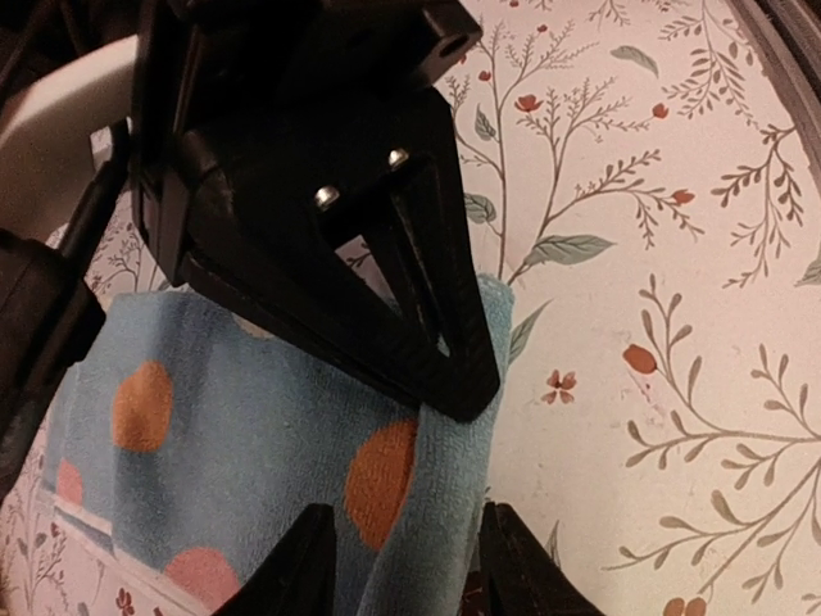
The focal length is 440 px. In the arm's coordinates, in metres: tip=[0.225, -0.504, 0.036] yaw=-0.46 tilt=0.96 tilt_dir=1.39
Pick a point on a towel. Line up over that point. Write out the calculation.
Towel: pixel (198, 430)
Where the gripper would land: (416, 522)
Gap right in the picture ≈ -0.101 m
Gap up in the picture ≈ 0.029 m
Picture right, in the arm's axes = (cos(yaw), sin(yaw)) = (cos(-0.46), sin(-0.46)) = (0.896, -0.444)
Picture up, in the arm's axes = (-sin(yaw), cos(yaw)) = (0.444, 0.896)
Move = gap right · picture right + gap up · picture up = -0.101 · (0.896, -0.444) + 0.029 · (0.444, 0.896) = (-0.078, 0.071) m
New position = tip + move = (0.225, -0.504) + (-0.078, 0.071) = (0.147, -0.433) m
Length of the move = √((-0.078)² + 0.071²) = 0.105 m
Lined up to begin with (within 0.02 m)? 0.105 ≥ 0.02, so no
